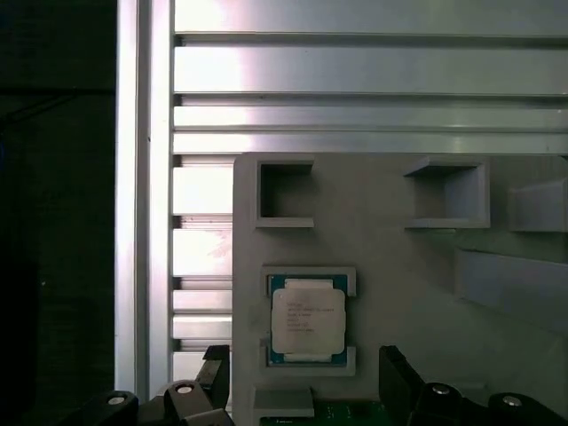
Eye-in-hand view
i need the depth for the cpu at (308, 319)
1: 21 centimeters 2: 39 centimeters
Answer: 1
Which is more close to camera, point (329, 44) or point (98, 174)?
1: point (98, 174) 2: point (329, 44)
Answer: 2
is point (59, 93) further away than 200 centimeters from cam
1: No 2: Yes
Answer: 1
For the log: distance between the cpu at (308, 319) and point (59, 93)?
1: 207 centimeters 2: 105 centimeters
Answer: 2
